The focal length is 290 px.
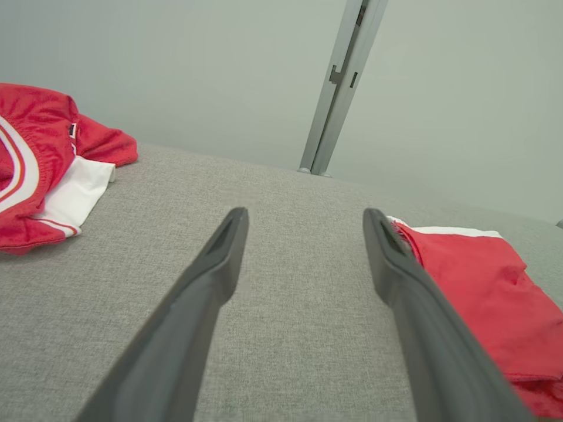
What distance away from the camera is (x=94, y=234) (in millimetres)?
243

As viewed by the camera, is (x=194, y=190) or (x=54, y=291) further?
(x=194, y=190)

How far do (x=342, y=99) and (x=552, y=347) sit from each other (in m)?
0.594

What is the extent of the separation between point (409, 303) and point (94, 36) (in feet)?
2.388

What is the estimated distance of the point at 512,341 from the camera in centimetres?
19.7

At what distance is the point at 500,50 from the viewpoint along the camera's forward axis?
2.023 feet

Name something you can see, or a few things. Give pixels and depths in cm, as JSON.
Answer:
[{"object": "garment", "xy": [497, 299], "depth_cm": 22.9}]

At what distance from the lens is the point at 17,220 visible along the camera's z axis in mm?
211

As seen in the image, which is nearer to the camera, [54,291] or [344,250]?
[54,291]

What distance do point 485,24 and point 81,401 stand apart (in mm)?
877

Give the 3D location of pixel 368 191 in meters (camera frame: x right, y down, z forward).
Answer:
(0.136, -0.030, 0.441)

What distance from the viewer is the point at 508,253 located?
278mm

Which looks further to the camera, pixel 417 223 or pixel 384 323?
pixel 417 223

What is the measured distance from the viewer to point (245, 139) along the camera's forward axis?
700mm

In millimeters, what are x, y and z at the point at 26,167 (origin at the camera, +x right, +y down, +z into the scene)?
(-228, -39, 258)

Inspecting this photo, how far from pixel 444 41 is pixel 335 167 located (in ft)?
1.244

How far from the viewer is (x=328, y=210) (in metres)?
0.357

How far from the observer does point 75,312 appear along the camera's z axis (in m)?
0.190
